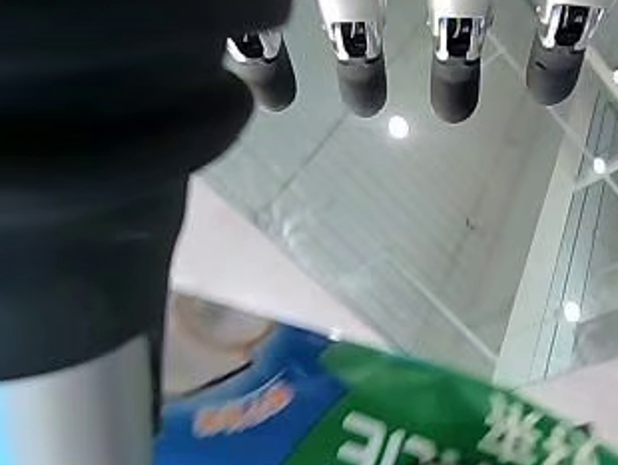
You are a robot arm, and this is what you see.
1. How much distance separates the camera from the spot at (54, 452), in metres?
0.081
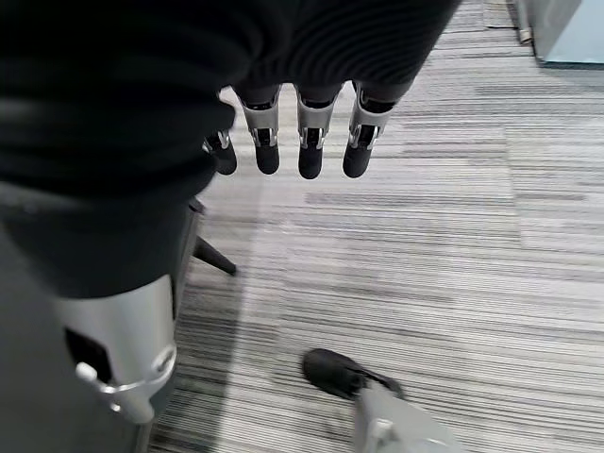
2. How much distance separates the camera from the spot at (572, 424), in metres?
0.452
